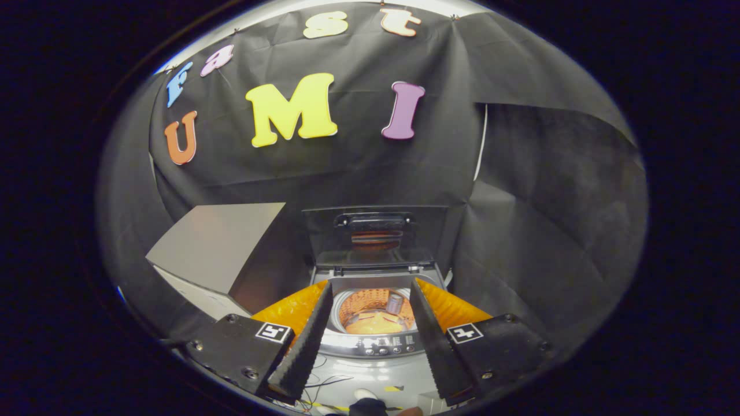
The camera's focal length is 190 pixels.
Whats the length of the lid
I need it in millimeters.
Answer:
At its longest, the lid measures roughly 338 mm.
Depth estimate for the lid, please. I need it in millimeters.
Answer:
Measured from the camera, the lid is 451 mm away.
